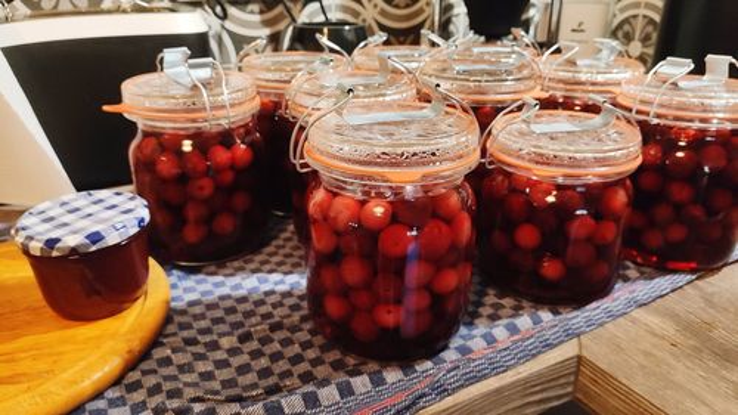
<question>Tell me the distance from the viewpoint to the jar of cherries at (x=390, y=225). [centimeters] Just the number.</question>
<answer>52.5</answer>
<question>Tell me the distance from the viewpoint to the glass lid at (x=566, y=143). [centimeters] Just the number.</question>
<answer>57.7</answer>
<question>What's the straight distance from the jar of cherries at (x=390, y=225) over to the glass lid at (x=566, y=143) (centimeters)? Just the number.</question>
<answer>14.0</answer>
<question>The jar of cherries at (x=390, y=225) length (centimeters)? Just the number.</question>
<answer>15.8</answer>
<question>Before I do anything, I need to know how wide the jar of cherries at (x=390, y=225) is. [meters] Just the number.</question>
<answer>0.101</answer>
